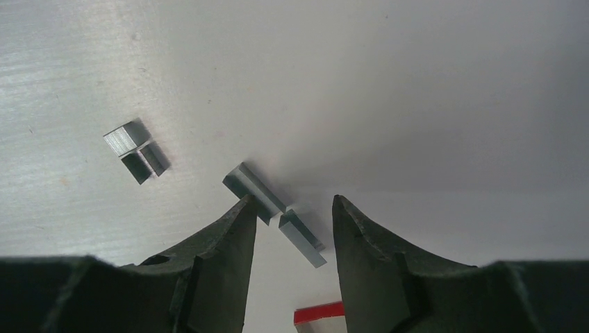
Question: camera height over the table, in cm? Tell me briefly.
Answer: The camera is at 14.2cm.

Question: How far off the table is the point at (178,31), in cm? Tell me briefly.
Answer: Its height is 0.0cm.

